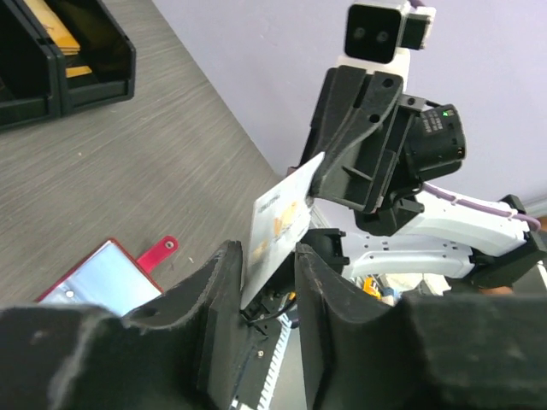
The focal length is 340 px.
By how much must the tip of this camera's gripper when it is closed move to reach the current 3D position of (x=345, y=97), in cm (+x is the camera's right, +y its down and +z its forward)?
(5.5, -9.7, 9.3)

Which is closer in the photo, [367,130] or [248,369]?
[367,130]

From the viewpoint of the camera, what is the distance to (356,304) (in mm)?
76

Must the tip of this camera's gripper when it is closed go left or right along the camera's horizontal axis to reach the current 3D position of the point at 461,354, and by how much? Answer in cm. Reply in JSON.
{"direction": "right", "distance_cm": 2.1}

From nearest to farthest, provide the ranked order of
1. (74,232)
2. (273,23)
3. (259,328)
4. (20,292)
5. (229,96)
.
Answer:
(20,292) → (74,232) → (259,328) → (273,23) → (229,96)

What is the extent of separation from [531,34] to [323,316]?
2.347ft

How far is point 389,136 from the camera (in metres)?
0.26

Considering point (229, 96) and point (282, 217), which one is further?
point (229, 96)

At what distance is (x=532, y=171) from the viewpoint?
0.67 m

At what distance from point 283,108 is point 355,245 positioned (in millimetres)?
354

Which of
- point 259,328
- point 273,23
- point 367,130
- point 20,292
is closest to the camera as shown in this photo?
point 367,130

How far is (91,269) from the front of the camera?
13.67 inches

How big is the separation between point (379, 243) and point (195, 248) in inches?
10.79

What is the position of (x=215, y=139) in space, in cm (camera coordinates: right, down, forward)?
(-11.1, -12.7, 63.4)

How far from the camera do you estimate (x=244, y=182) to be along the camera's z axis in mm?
656

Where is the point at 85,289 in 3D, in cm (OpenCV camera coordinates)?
(-19.1, 8.3, 33.6)

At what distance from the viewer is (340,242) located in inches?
20.14

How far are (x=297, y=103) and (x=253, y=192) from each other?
0.21 meters

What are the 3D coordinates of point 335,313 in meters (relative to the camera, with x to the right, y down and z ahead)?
(0.012, 0.021, 0.068)

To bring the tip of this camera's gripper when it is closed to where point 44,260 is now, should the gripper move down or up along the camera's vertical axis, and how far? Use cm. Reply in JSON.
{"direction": "down", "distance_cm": 3.4}

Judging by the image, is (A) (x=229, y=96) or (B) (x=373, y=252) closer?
(B) (x=373, y=252)

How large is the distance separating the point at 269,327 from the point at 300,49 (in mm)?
514

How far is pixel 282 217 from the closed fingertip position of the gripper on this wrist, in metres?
0.02

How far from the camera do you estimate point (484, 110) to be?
24.91 inches

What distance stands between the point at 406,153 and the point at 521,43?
0.45 metres

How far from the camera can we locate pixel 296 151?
2.493ft

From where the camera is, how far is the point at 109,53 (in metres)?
0.43
